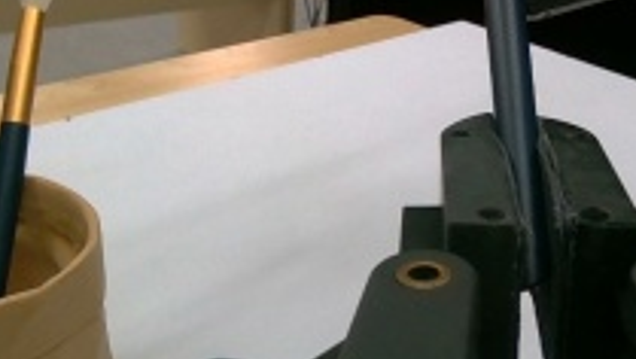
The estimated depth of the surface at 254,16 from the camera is 1987 mm.
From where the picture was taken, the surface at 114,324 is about 268 mm away.
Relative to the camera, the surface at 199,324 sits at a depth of 268 mm.
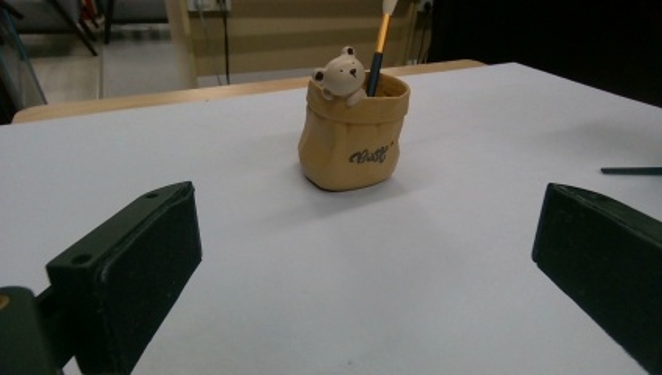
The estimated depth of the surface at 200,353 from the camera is 158 mm.
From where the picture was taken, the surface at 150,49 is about 3061 mm away.
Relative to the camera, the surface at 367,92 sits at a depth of 276 mm.
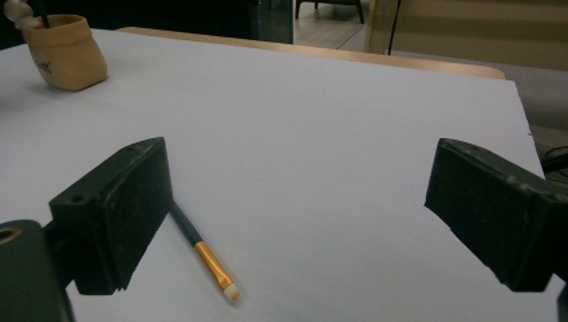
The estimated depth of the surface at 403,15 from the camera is 1378 mm.
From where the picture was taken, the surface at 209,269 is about 165 mm away.
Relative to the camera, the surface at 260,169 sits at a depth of 240 mm.
